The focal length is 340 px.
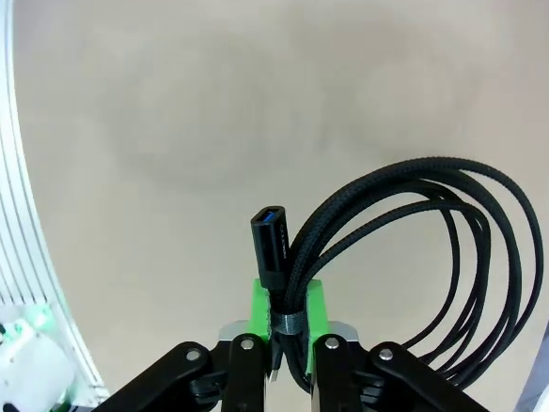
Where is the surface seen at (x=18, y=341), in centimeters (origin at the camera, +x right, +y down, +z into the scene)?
(-43.5, 22.3, 42.4)

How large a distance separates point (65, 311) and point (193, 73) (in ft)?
1.479

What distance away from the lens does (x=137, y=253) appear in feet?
0.968

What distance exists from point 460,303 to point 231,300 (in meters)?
0.242

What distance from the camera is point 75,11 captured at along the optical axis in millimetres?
236

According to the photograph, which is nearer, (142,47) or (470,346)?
(142,47)

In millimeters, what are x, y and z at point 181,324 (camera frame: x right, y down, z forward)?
(-93, 118, 316)

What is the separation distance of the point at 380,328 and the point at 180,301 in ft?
0.667

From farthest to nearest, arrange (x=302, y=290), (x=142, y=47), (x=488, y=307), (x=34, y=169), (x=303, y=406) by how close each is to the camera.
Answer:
(x=303, y=406) > (x=488, y=307) > (x=34, y=169) > (x=142, y=47) > (x=302, y=290)

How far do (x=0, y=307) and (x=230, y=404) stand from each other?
63.6cm

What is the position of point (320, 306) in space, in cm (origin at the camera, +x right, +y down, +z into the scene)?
(1.7, 3.7, 12.3)

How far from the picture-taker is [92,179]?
0.907ft

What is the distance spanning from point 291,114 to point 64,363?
1.852ft

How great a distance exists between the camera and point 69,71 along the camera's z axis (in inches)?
9.87

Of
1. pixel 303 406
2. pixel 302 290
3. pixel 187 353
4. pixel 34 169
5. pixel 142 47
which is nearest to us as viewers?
pixel 187 353

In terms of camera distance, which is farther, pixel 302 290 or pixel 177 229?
pixel 177 229

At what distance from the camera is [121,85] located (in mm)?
257

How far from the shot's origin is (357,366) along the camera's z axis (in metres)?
0.097

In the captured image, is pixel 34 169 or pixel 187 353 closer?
pixel 187 353

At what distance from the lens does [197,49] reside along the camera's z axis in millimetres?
252

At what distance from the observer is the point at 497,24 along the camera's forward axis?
0.246m

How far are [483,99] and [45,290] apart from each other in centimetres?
65.2

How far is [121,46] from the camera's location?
0.814 ft
